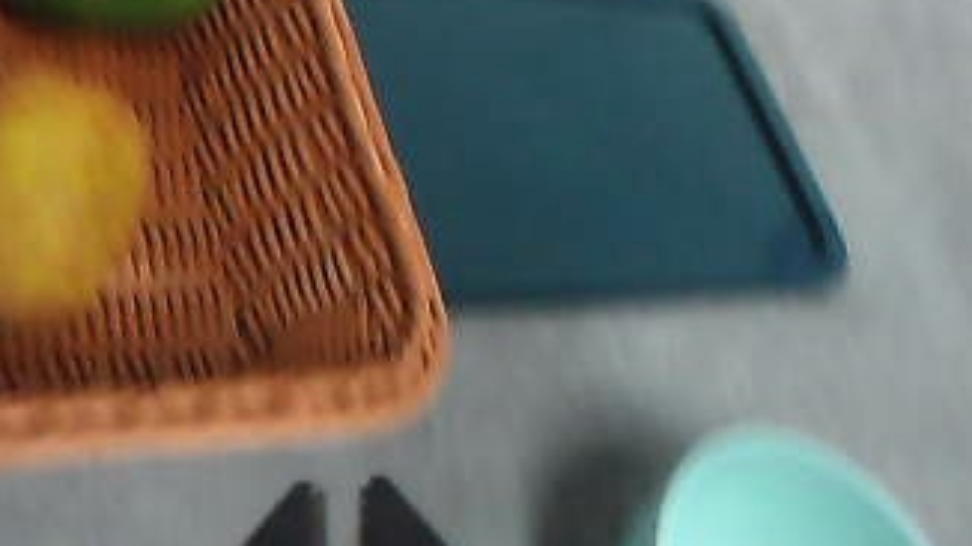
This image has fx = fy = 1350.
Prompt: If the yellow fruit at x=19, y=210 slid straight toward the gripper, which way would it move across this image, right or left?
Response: right

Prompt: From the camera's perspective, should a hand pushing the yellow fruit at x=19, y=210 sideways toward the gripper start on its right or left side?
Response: left

